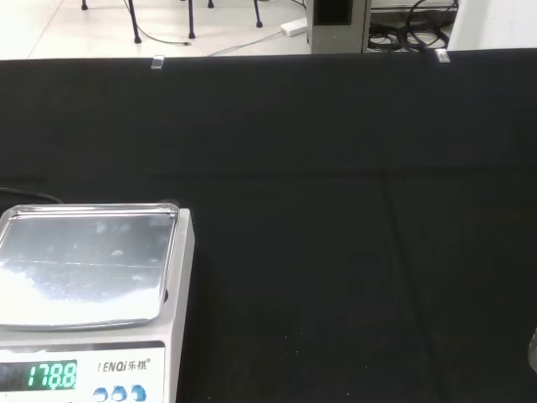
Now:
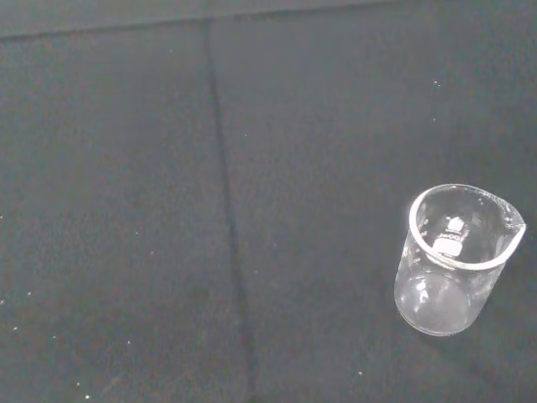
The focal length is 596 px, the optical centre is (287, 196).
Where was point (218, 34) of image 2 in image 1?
[391, 182]
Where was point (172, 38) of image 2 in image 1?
[361, 183]
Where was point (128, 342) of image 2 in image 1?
[368, 367]
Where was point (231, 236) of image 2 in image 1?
[420, 312]
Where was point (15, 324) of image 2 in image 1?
[301, 350]
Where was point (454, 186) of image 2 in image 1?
out of view
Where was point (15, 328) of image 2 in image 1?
[301, 353]
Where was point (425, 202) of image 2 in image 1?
out of view
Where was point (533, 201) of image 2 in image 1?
out of view
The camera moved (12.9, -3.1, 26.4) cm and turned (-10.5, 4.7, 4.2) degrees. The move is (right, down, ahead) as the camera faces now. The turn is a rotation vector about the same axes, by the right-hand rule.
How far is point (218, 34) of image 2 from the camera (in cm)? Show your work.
Same point in image 1: (391, 182)
Lens distortion: small
With the camera's turn undone = (391, 182) rotated by (10.5, -4.7, -4.2) degrees = (338, 66)
Shift in x = 338 - 218 = 120 px
Pixels from centre = 338 - 287 = 51 px
Depth = (focal length × move right - pixels from centre × move ahead) / shift = (596 × 12.9 - 51 × 26.4) / 120 = (7688.4 - 1346.4) / 120 = 6342 / 120 = 52.9 cm
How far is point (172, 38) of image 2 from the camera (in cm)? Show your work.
Same point in image 1: (361, 183)
Lens distortion: small
With the camera's turn undone = (361, 183) rotated by (10.5, -4.7, -4.2) degrees = (308, 69)
Shift in x = 308 - 172 = 136 px
Pixels from centre = 308 - 287 = 21 px
Depth = (focal length × move right - pixels from centre × move ahead) / shift = (596 × 12.9 - 21 × 26.4) / 136 = (7688.4 - 554.4) / 136 = 7134 / 136 = 52.5 cm
